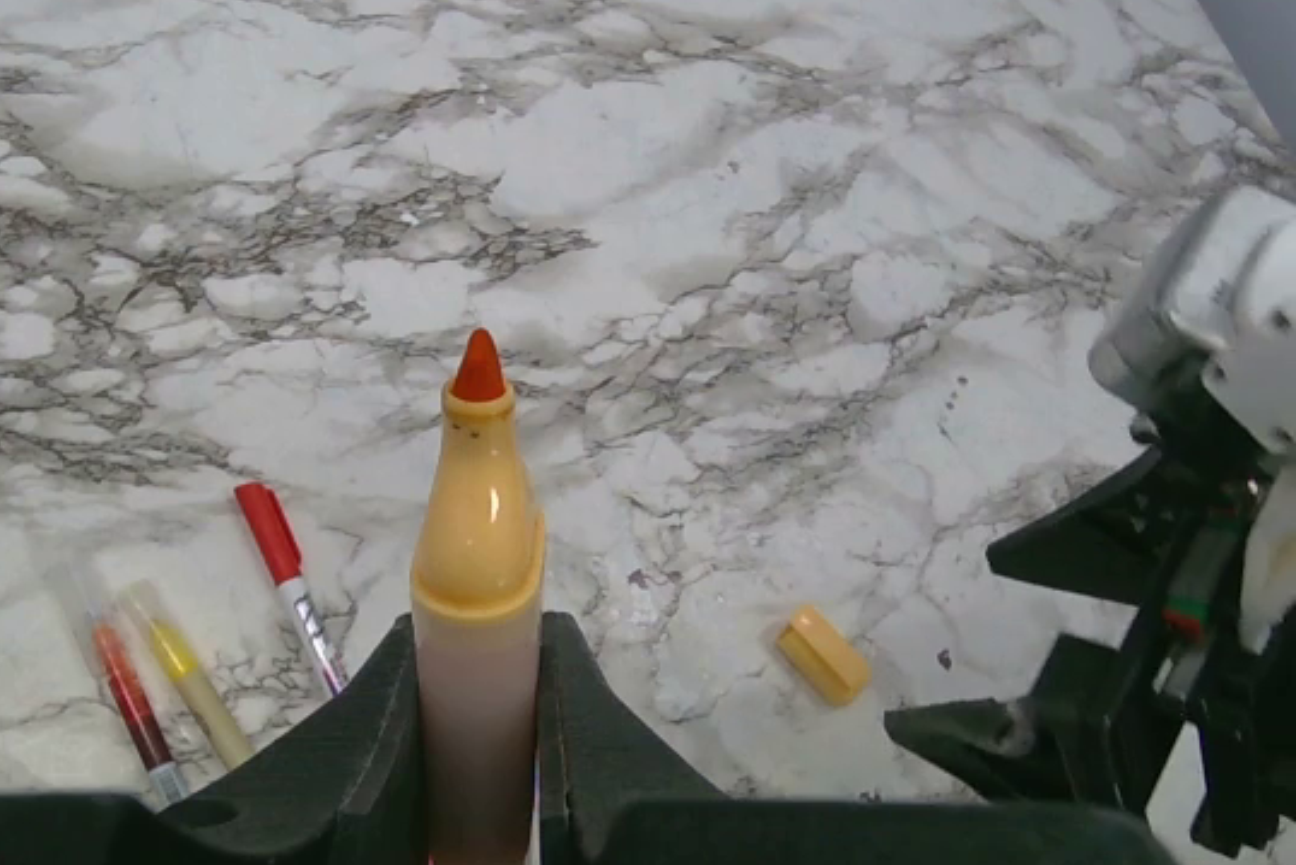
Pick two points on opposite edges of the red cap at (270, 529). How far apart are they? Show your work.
Physical span ≈ 4.0 cm
Endpoints: (248, 485), (294, 577)
Span in pixels = √((294 − 248)² + (577 − 485)²) = 103 px
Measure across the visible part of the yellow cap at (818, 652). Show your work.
Physical span ≈ 4.0 cm
Endpoints: (791, 625), (859, 693)
Span in pixels = √((859 − 791)² + (693 − 625)²) = 96 px
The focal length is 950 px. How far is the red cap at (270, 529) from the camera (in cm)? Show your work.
Distance = focal length × physical span / span in pixels = 950 × 4.0 / 103 = 36.9 cm
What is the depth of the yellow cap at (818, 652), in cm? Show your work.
Distance = focal length × physical span / span in pixels = 950 × 4.0 / 96 = 39.6 cm
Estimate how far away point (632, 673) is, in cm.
39.1
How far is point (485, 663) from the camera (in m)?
0.102
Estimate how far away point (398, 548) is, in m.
0.382
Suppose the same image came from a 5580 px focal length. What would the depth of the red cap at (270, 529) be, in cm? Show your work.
Distance = focal length × physical span / span in pixels = 5580 × 4.0 / 103 = 216.7 cm
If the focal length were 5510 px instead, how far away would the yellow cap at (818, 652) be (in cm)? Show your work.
Distance = focal length × physical span / span in pixels = 5510 × 4.0 / 96 = 229.6 cm
